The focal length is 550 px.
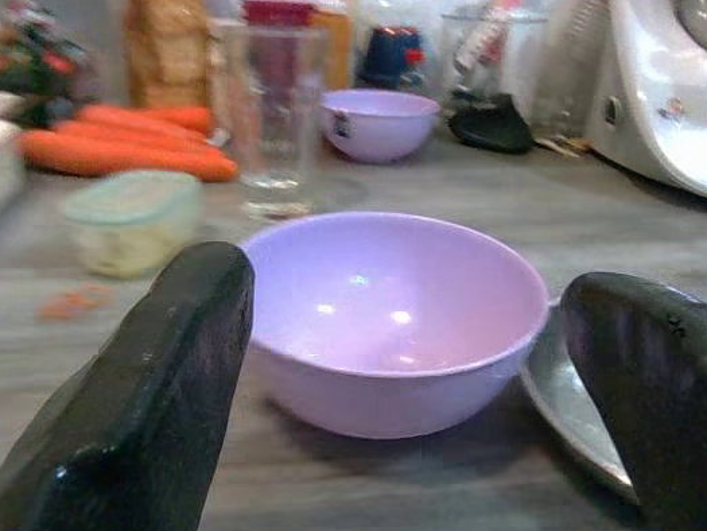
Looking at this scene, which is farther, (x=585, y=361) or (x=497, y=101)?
(x=497, y=101)

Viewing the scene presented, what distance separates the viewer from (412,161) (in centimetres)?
62.6

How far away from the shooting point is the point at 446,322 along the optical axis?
28.5 centimetres

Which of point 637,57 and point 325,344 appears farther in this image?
point 637,57

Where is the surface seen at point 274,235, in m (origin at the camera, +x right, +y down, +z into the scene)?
(-0.040, -0.015, 0.278)

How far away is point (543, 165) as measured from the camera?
63.6cm

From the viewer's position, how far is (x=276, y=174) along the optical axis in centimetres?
44.4

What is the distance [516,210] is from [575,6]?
381 millimetres

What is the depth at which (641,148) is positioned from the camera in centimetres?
53.2

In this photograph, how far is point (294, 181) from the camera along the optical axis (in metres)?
0.451

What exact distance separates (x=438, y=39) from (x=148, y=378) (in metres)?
0.731

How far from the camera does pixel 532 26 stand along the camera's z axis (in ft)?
2.190

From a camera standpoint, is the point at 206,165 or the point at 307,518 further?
the point at 206,165

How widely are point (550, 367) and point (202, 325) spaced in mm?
220

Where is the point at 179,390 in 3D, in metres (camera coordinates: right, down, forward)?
(-0.021, 0.015, 0.067)

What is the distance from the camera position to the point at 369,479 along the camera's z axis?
0.732 feet

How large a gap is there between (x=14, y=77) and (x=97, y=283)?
357 millimetres
